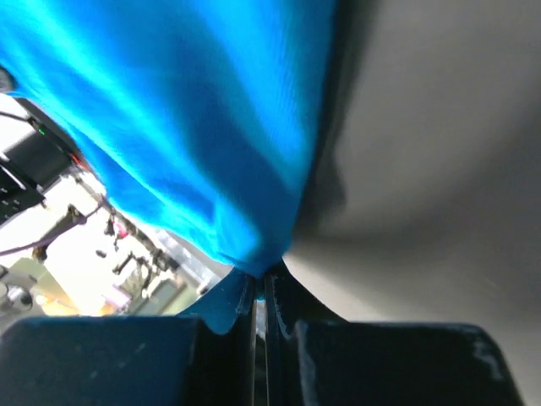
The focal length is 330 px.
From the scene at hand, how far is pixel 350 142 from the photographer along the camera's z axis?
0.215 ft

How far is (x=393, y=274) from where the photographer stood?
9.4cm

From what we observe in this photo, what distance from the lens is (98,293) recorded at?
3167 mm

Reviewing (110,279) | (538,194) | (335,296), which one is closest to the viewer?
(538,194)

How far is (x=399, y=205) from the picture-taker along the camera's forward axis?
0.070m

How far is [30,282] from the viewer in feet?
2.811

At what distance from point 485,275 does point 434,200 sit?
21 millimetres

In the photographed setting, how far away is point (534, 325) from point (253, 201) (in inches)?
2.82

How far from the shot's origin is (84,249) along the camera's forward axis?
10.330 feet

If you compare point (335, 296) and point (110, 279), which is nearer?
point (335, 296)

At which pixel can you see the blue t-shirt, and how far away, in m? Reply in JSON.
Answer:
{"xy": [194, 127], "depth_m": 0.094}

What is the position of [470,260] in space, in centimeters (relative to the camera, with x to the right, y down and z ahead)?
(4.1, 1.1, 6.7)

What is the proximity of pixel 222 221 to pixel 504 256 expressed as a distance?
0.242ft

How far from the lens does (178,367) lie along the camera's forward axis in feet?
0.100

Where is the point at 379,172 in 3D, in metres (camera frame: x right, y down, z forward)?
(0.022, -0.007, 0.066)

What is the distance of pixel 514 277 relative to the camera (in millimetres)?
62

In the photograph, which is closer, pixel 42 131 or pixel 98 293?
pixel 42 131

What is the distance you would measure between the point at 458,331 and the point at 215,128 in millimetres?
76
